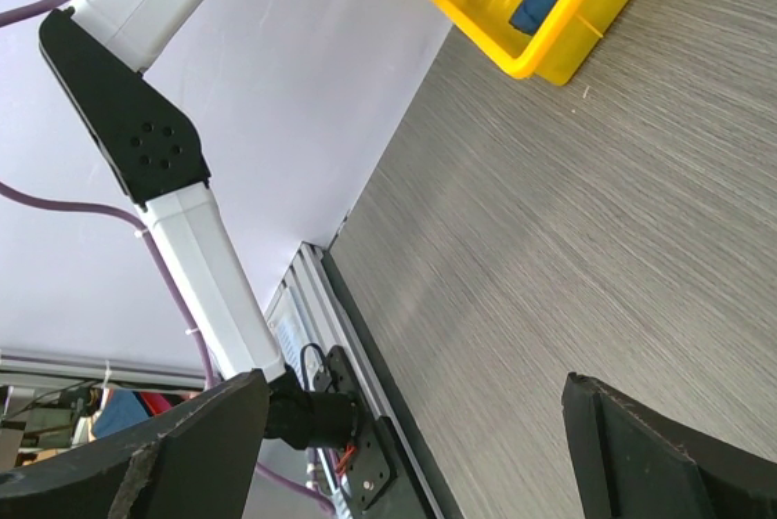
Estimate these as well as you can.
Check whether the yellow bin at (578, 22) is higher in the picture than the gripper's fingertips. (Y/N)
Y

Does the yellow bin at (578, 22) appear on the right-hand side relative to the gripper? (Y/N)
Y

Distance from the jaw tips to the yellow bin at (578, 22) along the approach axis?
36.2 centimetres

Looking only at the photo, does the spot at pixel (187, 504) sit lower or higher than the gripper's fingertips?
lower

